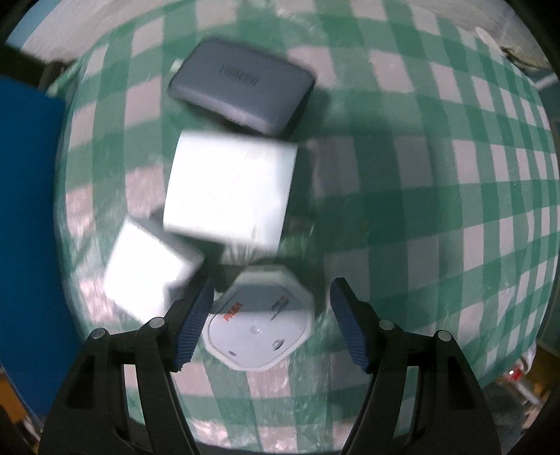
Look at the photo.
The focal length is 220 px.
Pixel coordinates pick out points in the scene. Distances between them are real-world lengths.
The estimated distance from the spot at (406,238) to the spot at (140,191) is 16.9 cm.
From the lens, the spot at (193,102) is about 7.9 cm away.
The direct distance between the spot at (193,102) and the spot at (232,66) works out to 2.5 cm.
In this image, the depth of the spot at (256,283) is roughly 9.9 cm.
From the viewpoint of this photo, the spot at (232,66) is 7.7 cm away.
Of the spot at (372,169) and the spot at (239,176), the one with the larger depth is the spot at (372,169).
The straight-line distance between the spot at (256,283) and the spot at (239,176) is 4.9 cm.
